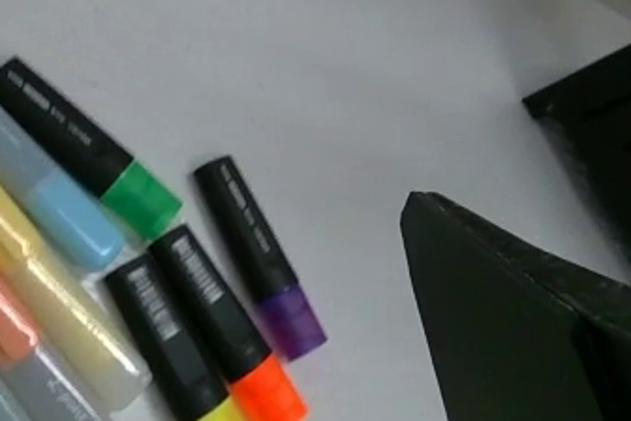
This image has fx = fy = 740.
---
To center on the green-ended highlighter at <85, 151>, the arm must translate left.
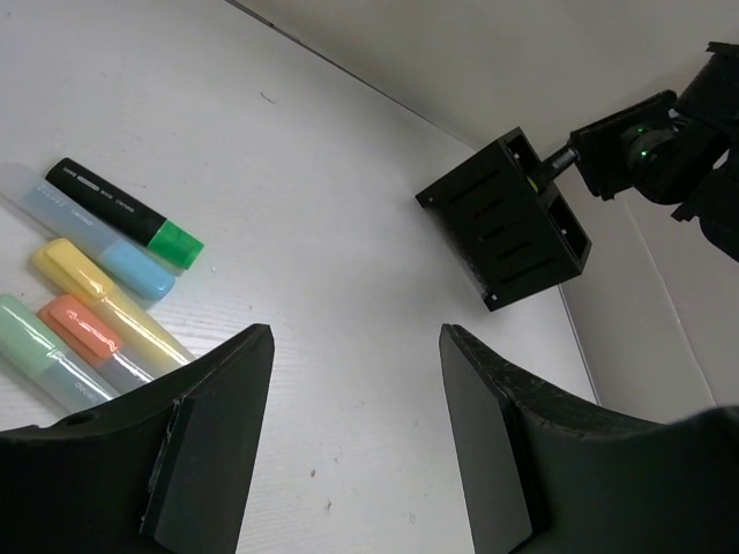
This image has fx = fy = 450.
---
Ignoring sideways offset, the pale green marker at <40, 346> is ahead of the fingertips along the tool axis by 0.045 metres.
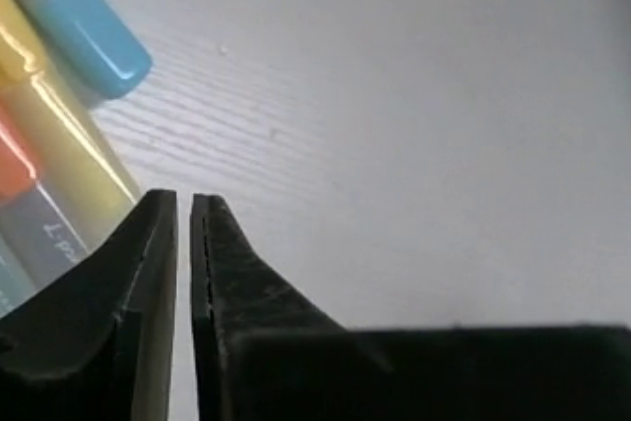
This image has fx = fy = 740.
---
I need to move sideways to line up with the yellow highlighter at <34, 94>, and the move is 0.052 metres to the left.
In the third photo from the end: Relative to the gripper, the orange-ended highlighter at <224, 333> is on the right.
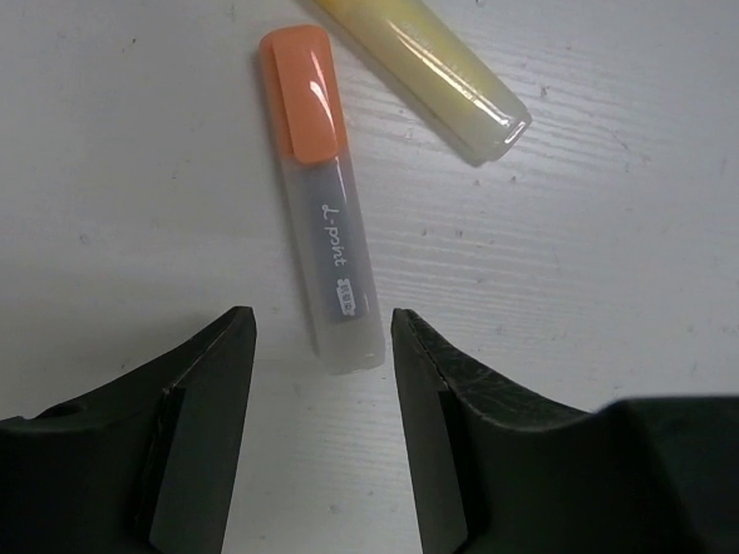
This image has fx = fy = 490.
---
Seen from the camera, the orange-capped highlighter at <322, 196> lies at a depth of 0.168 metres.
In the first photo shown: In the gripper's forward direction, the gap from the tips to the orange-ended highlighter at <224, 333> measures 0.054 metres.
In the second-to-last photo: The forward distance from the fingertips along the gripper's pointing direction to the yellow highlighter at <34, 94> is 0.080 metres.
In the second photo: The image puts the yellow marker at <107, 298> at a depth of 0.276 metres.
